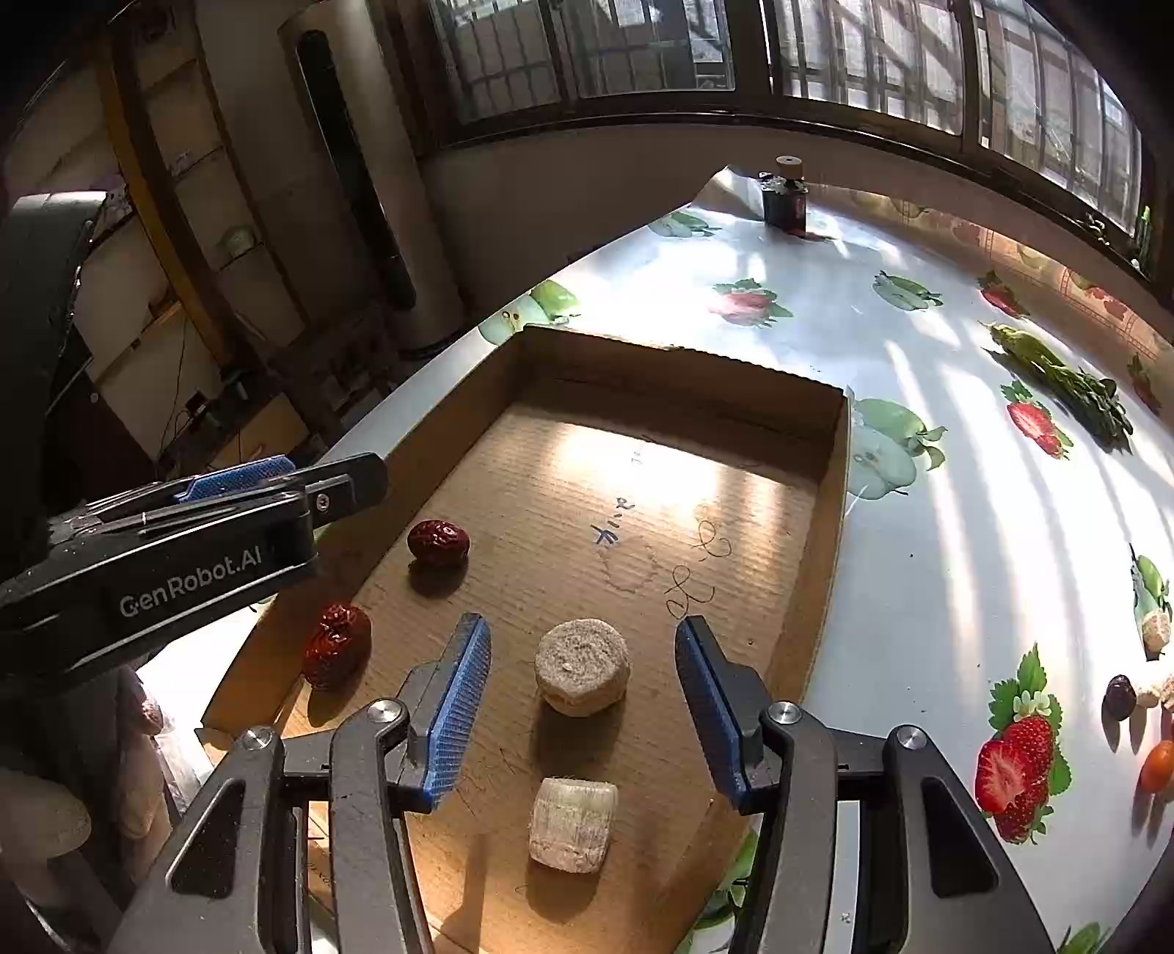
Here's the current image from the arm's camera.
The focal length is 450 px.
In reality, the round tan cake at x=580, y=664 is 3.1 cm wide.
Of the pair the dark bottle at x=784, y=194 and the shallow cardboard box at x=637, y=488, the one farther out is the dark bottle.
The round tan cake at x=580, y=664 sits 13.9 cm from the camera.
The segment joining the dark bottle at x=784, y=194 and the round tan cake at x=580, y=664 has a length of 54.6 cm.
